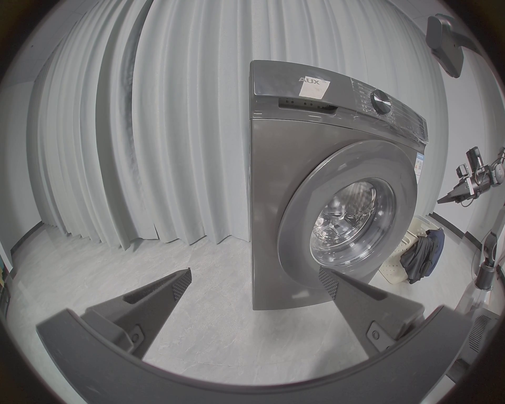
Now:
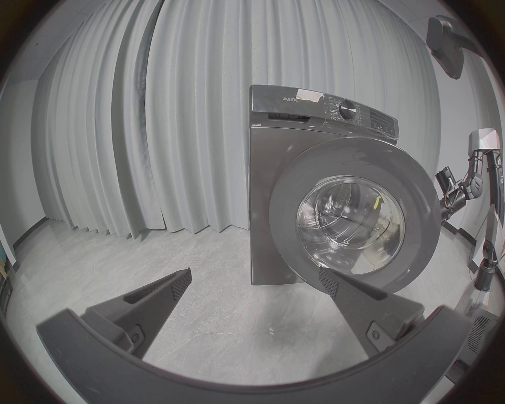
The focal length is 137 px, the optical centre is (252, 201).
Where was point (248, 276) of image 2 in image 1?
[249, 298]
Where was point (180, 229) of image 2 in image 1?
[174, 239]
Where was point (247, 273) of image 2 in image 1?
[248, 295]
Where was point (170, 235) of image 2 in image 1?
[163, 245]
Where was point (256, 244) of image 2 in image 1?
[259, 272]
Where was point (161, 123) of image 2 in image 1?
[149, 122]
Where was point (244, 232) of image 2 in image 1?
[245, 244]
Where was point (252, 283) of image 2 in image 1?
[254, 307]
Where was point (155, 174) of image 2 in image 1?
[143, 179]
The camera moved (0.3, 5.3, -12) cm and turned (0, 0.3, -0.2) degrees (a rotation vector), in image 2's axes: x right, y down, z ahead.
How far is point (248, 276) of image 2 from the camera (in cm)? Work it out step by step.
Match in image 1: (249, 298)
Lens distortion: too large to triangulate
Depth ≈ 69.9 cm
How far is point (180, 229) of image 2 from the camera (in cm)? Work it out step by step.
Match in image 1: (174, 239)
Lens distortion: too large to triangulate
Depth ≈ 108.9 cm
